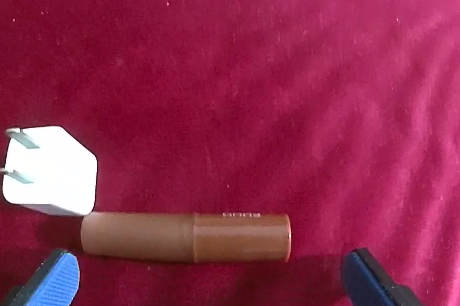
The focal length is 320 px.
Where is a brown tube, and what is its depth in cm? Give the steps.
Position in the image: (182, 238)
Endpoints: (185, 262), (186, 214)
Size in the image = sqrt((186 - 185)^2 + (262 - 214)^2) = 48 px
Real size ≈ 1.7 cm
Depth = focal length * real size / size in the image = 320 * 1.7 / 48 = 11.3 cm
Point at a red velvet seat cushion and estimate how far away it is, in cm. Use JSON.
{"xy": [356, 72], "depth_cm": 14.2}
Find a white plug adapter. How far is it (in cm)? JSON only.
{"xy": [48, 171], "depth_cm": 9.7}
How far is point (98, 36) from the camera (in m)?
0.153
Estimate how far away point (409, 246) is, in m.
0.112
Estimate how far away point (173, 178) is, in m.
0.124
